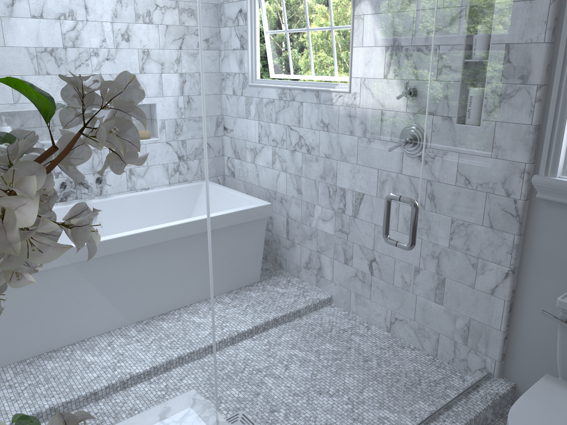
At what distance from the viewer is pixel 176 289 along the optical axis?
3.94 metres

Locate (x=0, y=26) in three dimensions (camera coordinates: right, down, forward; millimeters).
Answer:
(-2707, -1784, 4702)

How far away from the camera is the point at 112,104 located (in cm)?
49

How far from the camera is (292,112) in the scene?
4741 mm

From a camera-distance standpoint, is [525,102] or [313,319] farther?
[525,102]

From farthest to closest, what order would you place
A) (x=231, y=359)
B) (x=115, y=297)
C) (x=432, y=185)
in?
1. (x=432, y=185)
2. (x=115, y=297)
3. (x=231, y=359)

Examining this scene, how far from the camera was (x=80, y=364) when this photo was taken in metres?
3.50

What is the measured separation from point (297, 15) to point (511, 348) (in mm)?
3927

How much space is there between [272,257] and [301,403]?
5.48 ft

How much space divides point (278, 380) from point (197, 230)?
4.89 feet

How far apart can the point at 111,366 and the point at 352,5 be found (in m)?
3.81

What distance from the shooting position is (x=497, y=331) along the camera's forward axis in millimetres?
2344

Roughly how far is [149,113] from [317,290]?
258 cm

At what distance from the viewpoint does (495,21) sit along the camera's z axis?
14.8 ft

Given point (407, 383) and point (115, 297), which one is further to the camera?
point (115, 297)

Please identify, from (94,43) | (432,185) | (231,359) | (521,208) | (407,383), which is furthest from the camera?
(94,43)

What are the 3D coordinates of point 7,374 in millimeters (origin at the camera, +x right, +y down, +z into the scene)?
(-1986, 1169, 3534)

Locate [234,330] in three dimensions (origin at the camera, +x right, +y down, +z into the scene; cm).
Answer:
(-36, 86, 357)

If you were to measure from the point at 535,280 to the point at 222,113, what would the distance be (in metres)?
3.79

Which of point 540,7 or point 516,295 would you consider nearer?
point 516,295

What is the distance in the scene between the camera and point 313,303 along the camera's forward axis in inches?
154

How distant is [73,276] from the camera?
3.84 meters

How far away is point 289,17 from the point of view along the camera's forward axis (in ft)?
16.7
